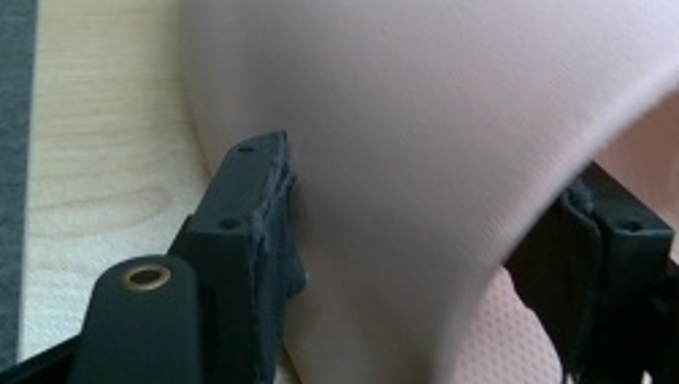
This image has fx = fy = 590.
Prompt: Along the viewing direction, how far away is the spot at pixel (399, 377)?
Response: 8.8 centimetres or so.

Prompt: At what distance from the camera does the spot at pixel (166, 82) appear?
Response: Maybe 14.6 centimetres.

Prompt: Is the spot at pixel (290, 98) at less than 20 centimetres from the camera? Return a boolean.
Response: True

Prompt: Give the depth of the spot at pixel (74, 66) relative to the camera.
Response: Around 14.2 centimetres.

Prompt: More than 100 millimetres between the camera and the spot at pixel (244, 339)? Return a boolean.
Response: False

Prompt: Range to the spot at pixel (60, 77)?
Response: Approximately 14.0 centimetres.

